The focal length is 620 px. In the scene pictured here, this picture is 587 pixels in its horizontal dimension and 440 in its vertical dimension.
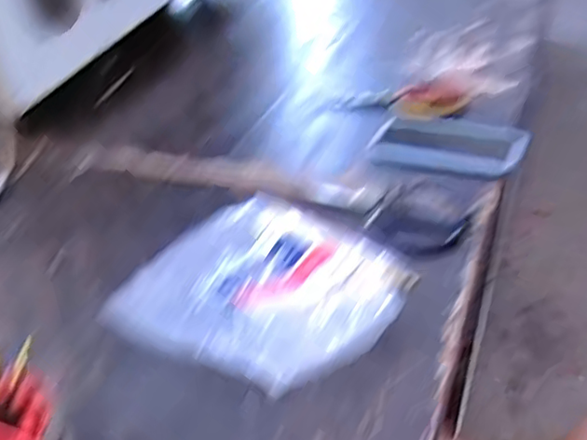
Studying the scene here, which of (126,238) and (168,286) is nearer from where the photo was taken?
(168,286)

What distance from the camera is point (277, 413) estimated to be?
466 mm

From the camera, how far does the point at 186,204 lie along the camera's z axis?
0.71 meters

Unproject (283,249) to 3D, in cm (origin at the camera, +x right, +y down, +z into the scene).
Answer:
(-0.9, 2.8, 59.5)

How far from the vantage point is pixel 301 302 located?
519 mm

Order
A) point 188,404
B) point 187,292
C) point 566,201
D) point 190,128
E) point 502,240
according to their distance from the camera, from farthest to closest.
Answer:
point 566,201 > point 502,240 > point 190,128 > point 187,292 > point 188,404

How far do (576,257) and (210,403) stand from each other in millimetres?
1039

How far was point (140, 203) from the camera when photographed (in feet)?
2.38

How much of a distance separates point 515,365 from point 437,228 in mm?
633

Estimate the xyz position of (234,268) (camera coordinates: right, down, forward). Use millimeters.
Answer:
(-56, 46, 579)

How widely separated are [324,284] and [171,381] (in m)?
0.15

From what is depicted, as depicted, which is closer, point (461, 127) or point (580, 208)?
point (461, 127)

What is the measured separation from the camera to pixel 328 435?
44.8 cm

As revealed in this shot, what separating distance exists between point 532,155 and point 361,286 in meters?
1.41

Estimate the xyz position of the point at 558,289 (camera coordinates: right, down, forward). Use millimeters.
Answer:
(526, 138, 1223)

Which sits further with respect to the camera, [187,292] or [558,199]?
[558,199]

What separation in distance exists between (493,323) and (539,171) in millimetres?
765

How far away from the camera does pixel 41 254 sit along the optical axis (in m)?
0.67

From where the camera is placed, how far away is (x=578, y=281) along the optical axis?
122.7 centimetres

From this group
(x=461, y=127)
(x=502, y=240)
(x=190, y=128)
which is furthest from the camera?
(x=502, y=240)

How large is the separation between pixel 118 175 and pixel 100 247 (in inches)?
5.35

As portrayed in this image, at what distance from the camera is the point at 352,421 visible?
0.45 metres

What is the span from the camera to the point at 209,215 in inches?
26.68
